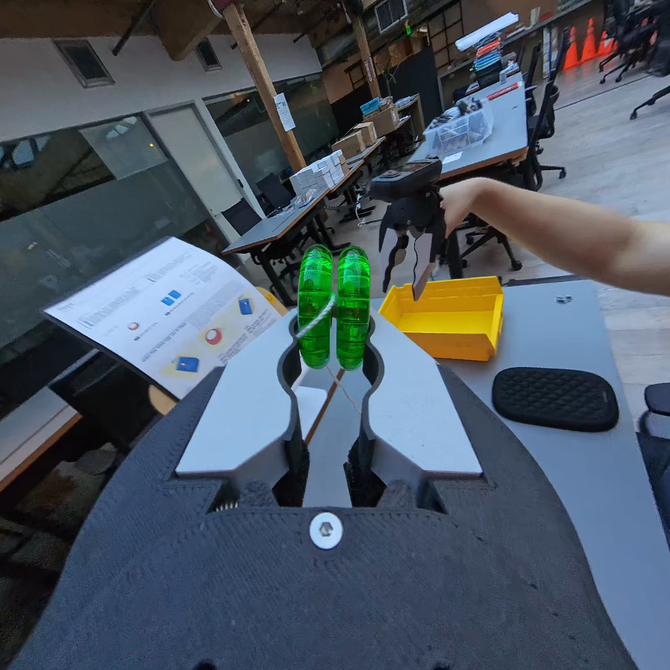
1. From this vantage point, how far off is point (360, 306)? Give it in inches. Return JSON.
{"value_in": 4.5}
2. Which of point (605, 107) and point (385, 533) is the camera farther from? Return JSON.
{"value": "point (605, 107)"}
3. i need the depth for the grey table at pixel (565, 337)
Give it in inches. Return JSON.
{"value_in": 24.5}
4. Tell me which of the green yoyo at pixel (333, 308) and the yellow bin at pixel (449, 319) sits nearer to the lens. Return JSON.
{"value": "green yoyo"}
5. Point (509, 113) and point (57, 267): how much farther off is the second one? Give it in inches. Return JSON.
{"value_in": 43.1}
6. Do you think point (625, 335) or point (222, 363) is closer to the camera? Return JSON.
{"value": "point (222, 363)"}
